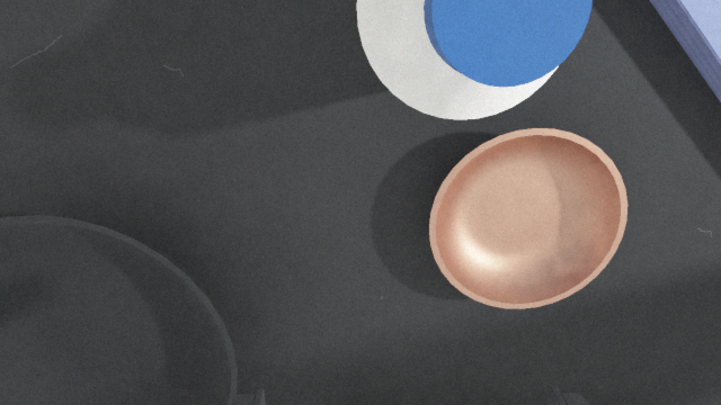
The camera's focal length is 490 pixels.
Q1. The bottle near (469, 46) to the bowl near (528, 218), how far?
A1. Roughly 16.4 centimeters.

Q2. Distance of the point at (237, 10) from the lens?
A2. Roughly 21.1 centimeters.

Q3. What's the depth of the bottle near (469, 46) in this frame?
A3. Roughly 9.5 centimeters.

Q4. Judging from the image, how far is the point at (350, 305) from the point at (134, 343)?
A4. Roughly 12.0 centimeters.

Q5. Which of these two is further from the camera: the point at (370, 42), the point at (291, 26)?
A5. The point at (291, 26).

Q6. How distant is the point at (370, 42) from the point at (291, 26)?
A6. Roughly 9.7 centimeters.

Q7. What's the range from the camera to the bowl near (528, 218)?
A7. Roughly 24.1 centimeters.

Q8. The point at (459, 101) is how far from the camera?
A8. Roughly 12.7 centimeters.

